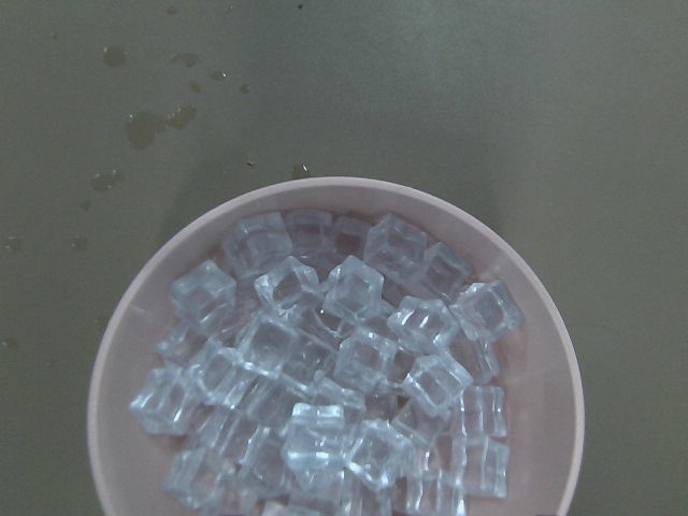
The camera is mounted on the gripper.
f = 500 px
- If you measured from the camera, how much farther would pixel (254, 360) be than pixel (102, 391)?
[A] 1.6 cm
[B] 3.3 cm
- B
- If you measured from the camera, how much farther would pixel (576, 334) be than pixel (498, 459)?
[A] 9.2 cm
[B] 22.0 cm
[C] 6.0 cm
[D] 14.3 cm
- C
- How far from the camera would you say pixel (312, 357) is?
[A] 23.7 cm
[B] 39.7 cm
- A
